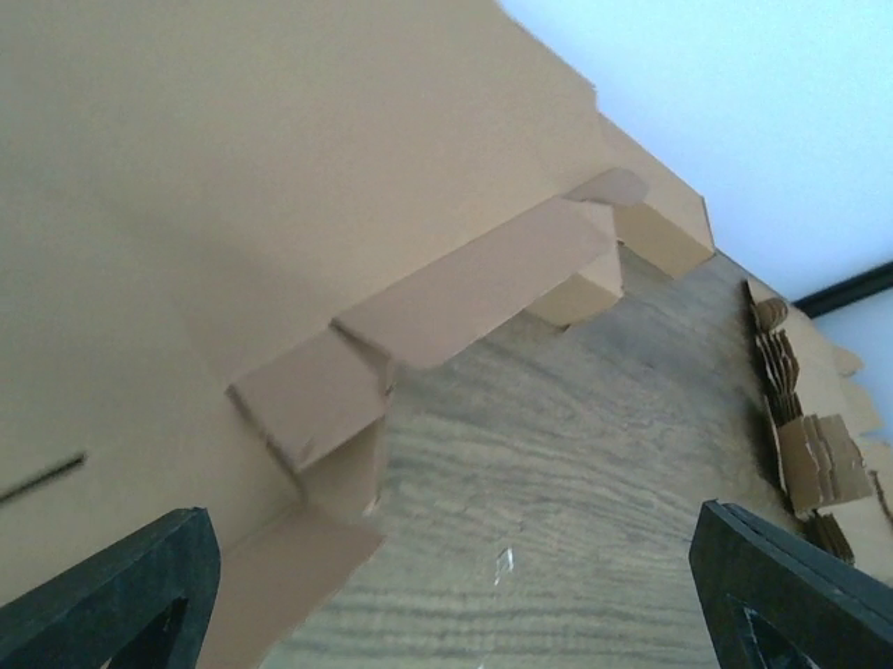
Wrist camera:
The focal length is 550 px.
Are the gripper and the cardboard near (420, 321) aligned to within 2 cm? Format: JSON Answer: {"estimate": false}
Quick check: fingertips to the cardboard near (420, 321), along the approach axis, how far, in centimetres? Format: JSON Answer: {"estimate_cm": 18.5}
